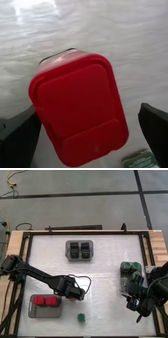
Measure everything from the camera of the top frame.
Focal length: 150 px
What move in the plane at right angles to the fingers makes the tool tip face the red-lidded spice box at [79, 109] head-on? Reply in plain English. About 0.8 cm to the left and 1.3 cm up.
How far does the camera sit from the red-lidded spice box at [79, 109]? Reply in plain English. It's 8.5 cm away.
